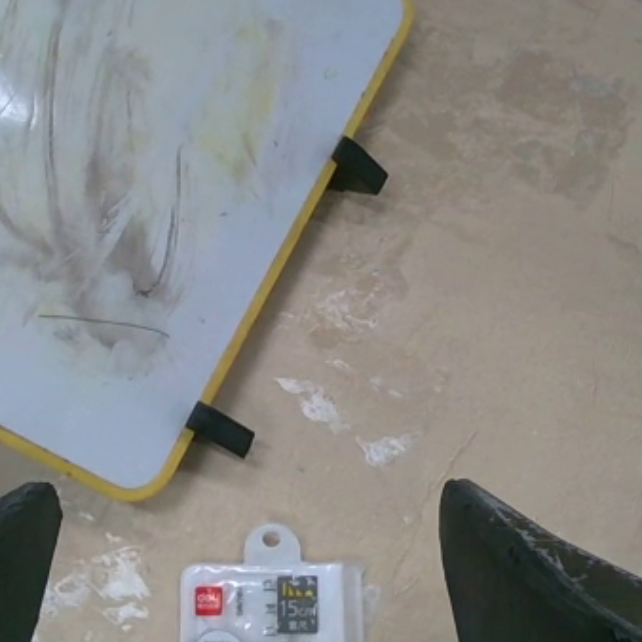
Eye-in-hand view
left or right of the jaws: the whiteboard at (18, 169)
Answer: Left.
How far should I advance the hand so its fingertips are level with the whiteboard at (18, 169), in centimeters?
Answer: The whiteboard at (18, 169) is 17 cm ahead.
